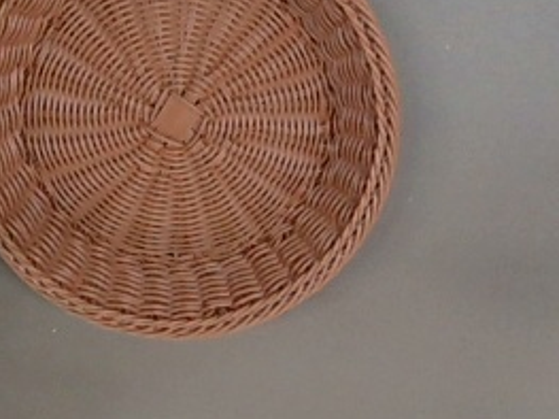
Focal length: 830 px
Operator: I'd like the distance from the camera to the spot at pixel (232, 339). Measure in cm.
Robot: About 63.6cm.
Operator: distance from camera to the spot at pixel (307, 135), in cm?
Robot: About 58.0cm.
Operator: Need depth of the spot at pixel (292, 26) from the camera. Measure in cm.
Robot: About 55.5cm.
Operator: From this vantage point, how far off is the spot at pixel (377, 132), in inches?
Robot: About 21.6in.
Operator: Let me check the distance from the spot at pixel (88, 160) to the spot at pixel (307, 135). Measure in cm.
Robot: About 15.4cm.
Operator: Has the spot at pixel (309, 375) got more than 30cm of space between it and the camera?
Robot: Yep.
